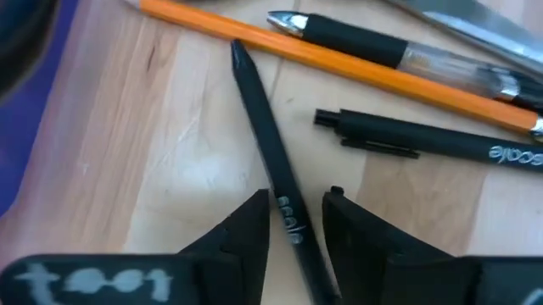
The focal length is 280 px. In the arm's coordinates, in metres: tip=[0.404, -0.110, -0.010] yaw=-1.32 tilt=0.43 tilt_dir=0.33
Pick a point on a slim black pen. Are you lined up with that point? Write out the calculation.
Slim black pen: pixel (271, 165)
Going straight down, the gripper lands at: (298, 202)
Gap right in the picture ≈ -0.010 m
Gap up in the picture ≈ 0.015 m
Picture right, in the arm's axes = (cos(yaw), sin(yaw)) = (cos(-1.32), sin(-1.32)) = (0.248, -0.969)
Picture up, in the arm's axes = (-sin(yaw), cos(yaw)) = (0.969, 0.248)
Move = gap right * picture right + gap up * picture up = -0.010 * (0.248, -0.969) + 0.015 * (0.969, 0.248) = (0.012, 0.013) m
Goal = tip + move = (0.404, -0.110) + (0.012, 0.013) = (0.416, -0.097) m
Length of the move = sqrt(0.012^2 + 0.013^2) = 0.018 m
Lined up (within 0.02 m)? 0.018 < 0.02, so yes
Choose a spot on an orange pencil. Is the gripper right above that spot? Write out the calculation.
Orange pencil: pixel (356, 75)
Going straight down, the gripper lands at: (298, 202)
Gap right in the picture ≈ 0.021 m
Gap up in the picture ≈ 0.047 m
Picture right, in the arm's axes = (cos(yaw), sin(yaw)) = (cos(-1.32), sin(-1.32)) = (0.248, -0.969)
Picture up, in the arm's axes = (-sin(yaw), cos(yaw)) = (0.969, 0.248)
Move = gap right * picture right + gap up * picture up = 0.021 * (0.248, -0.969) + 0.047 * (0.969, 0.248) = (0.051, -0.009) m
Goal = tip + move = (0.404, -0.110) + (0.051, -0.009) = (0.455, -0.119) m
Length of the move = sqrt(0.051^2 + (-0.009)^2) = 0.052 m
Lined up (within 0.02 m)? 0.052 >= 0.02, so no
